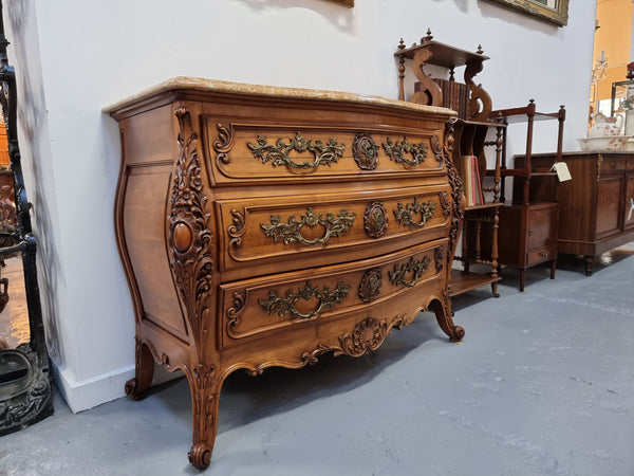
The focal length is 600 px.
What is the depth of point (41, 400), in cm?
197.5
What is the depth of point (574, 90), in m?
4.570
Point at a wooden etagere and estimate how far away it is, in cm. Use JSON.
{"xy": [464, 148], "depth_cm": 325.6}
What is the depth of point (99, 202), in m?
2.033
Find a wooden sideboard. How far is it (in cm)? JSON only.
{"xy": [277, 230], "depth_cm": 176.5}
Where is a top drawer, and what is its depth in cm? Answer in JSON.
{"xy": [317, 150], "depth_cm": 185.0}
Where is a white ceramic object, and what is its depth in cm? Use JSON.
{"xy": [603, 144], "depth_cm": 406.4}
